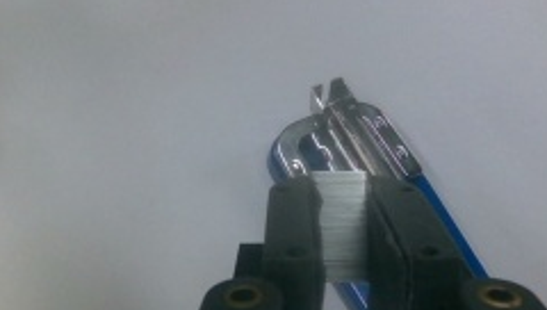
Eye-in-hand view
[request] what is distance of the point at (399, 94) to the camera
a. 540 mm
b. 54 mm
c. 116 mm
d. 250 mm
[reply] d.
[request] Compare the point at (509, 192) with the point at (525, 71): which one is closer to the camera?
a. the point at (509, 192)
b. the point at (525, 71)
[reply] a.
[request] Is the point at (99, 74) nearer the camera than the point at (379, 267), or is it the reverse?
a. the point at (99, 74)
b. the point at (379, 267)
[reply] b.
[request] what depth is the point at (399, 35) at
a. 273 mm
b. 93 mm
c. 466 mm
d. 159 mm
[reply] a.
[request] For the log: distance between the point at (525, 71) and the point at (379, 267)?
a. 514 mm
b. 331 mm
c. 138 mm
d. 214 mm
[reply] d.
[request] Estimate the camera's range to the point at (331, 21).
a. 281 mm
b. 196 mm
[reply] a.
[request] If I drew a straight line from the point at (99, 74) to the point at (399, 94), how long would it be?
a. 72 mm
b. 157 mm
c. 343 mm
d. 749 mm
[reply] b.
